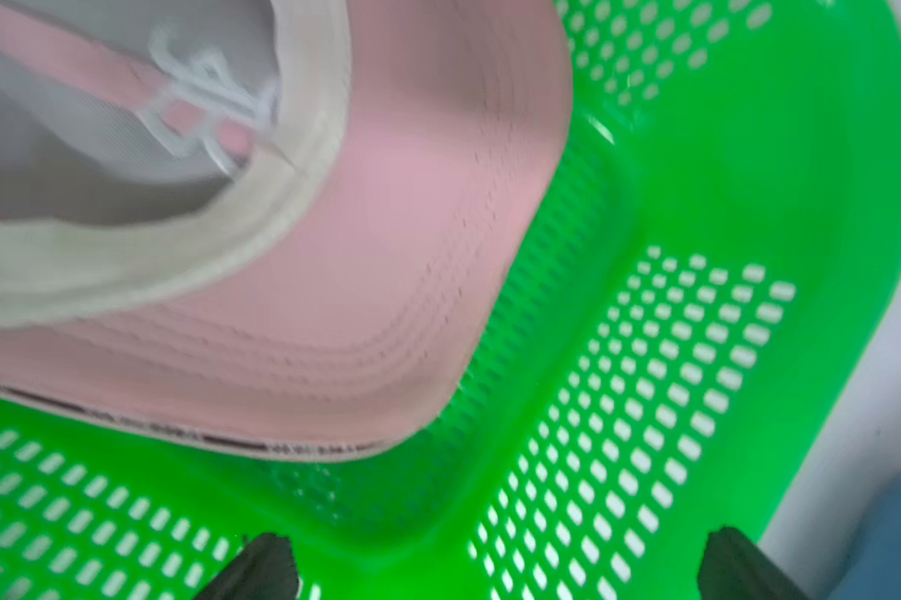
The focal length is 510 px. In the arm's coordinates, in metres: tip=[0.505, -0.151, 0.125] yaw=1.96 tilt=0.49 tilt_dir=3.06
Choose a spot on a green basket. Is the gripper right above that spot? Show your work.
Green basket: pixel (803, 213)
Going straight down, the gripper lands at: (446, 417)
Offset right in the picture ≈ 0.103 m
Offset up in the picture ≈ 0.064 m
Picture right, in the arm's axes = (cos(yaw), sin(yaw)) = (cos(1.96), sin(1.96)) = (-0.379, 0.925)
Picture up, in the arm's axes = (-sin(yaw), cos(yaw)) = (-0.925, -0.379)
Move = offset right * picture right + offset up * picture up = 0.103 * (-0.379, 0.925) + 0.064 * (-0.925, -0.379) = (-0.098, 0.071) m
Target = tip + move = (0.505, -0.151) + (-0.098, 0.071) = (0.407, -0.080) m
Distance to move = sqrt((-0.098)^2 + 0.071^2) = 0.121 m
Lined up (within 0.02 m)? 0.121 >= 0.02, so no
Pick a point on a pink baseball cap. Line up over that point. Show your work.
Pink baseball cap: pixel (413, 173)
Going straight down, the gripper lands at: (446, 417)
Offset right in the picture ≈ -0.009 m
Offset up in the picture ≈ 0.078 m
Picture right, in the arm's axes = (cos(yaw), sin(yaw)) = (cos(1.96), sin(1.96)) = (-0.379, 0.925)
Picture up, in the arm's axes = (-sin(yaw), cos(yaw)) = (-0.925, -0.379)
Move = offset right * picture right + offset up * picture up = -0.009 * (-0.379, 0.925) + 0.078 * (-0.925, -0.379) = (-0.069, -0.038) m
Target = tip + move = (0.505, -0.151) + (-0.069, -0.038) = (0.436, -0.189) m
Distance to move = sqrt((-0.069)^2 + (-0.038)^2) = 0.079 m
Lined up to begin with (within 0.02 m)? 0.079 >= 0.02, so no
